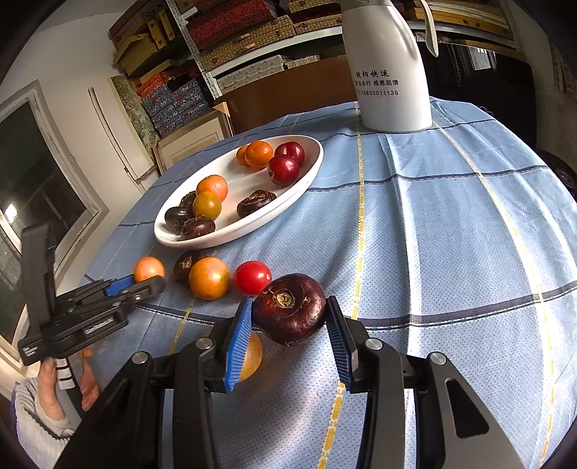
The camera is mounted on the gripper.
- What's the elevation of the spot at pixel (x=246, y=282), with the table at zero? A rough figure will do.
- Approximately 0.02 meters.
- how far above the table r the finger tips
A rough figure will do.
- Approximately 0.03 meters.
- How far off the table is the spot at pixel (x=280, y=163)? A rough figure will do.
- Approximately 0.04 meters.
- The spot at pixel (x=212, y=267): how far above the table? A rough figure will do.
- Approximately 0.03 meters.
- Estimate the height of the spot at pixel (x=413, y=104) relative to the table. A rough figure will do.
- Approximately 0.05 meters.
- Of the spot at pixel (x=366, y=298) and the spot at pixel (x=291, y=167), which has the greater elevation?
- The spot at pixel (x=291, y=167).
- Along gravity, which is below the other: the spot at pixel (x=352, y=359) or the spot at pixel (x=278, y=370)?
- The spot at pixel (x=278, y=370).
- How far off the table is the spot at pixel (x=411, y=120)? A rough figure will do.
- Approximately 0.02 meters.
